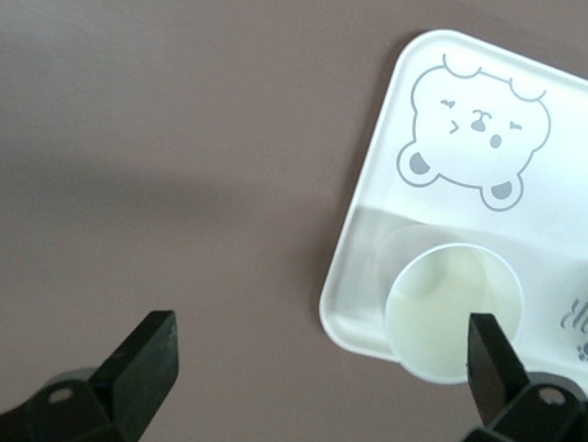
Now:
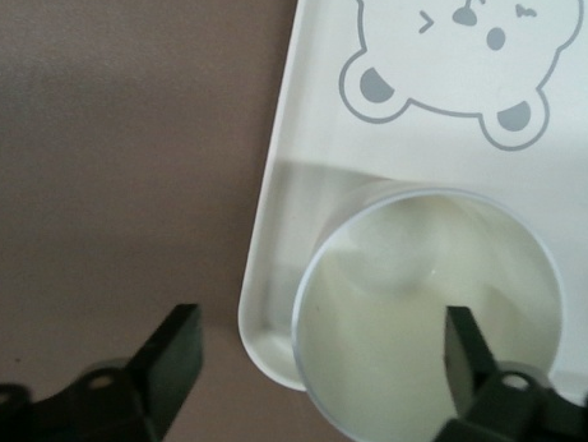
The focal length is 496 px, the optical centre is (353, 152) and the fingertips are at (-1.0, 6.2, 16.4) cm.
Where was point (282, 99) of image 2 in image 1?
[364, 169]
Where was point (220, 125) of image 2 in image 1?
[320, 179]
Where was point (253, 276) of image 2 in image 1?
[332, 276]
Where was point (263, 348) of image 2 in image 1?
[331, 322]
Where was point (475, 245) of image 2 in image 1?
[471, 268]
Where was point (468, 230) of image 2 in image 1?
[468, 259]
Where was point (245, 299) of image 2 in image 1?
[326, 290]
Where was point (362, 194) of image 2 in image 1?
[405, 232]
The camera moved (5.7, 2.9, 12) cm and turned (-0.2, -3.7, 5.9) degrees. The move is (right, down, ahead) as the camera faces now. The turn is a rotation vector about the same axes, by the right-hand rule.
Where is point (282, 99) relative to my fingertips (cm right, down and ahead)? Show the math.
Same point in image 1: (364, 169)
Lens distortion: small
Without the rotation = (364, 169) rotated by (0.2, 3.7, -5.9) degrees = (398, 164)
Shift in x = 398 - 282 = 116 px
Pixels from centre = 398 - 353 = 45 px
Depth = (focal length × move right - pixels from centre × move ahead) / shift = (496 × 5.7 - 45 × 12) / 116 = (2827.2 - 540) / 116 = 2287.2 / 116 = 19.7 cm
Right of the camera = (x - centre x) × depth / focal length = (282 - 353) × 19.7 / 496 = -2.8 cm
Down from the camera = (y - centre y) × depth / focal length = (99 - 152) × 19.7 / 496 = -2.1 cm
Offset = (right, down, depth) - fingertips = (-2.8, -2.1, 19.7) - (-1.0, 6.2, 16.4) = (-1.8, -8.3, 3.3) cm
Would closing now pinch that exact spot? no
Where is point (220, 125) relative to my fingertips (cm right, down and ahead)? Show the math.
Same point in image 1: (320, 179)
Lens distortion: small
Without the rotation = (320, 179) rotated by (0.2, 3.7, -5.9) degrees = (355, 179)
Shift in x = 355 - 220 = 135 px
Pixels from centre = 355 - 353 = 2 px
Depth = (focal length × move right - pixels from centre × move ahead) / shift = (496 × 5.7 - 2 × 12) / 135 = (2827.2 - 24) / 135 = 2803.2 / 135 = 20.8 cm
Right of the camera = (x - centre x) × depth / focal length = (220 - 353) × 20.8 / 496 = -5.6 cm
Down from the camera = (y - centre y) × depth / focal length = (125 - 152) × 20.8 / 496 = -1.1 cm
Offset = (right, down, depth) - fingertips = (-5.6, -1.1, 20.8) - (-1.0, 6.2, 16.4) = (-4.6, -7.3, 4.4) cm
Would closing now pinch that exact spot? no
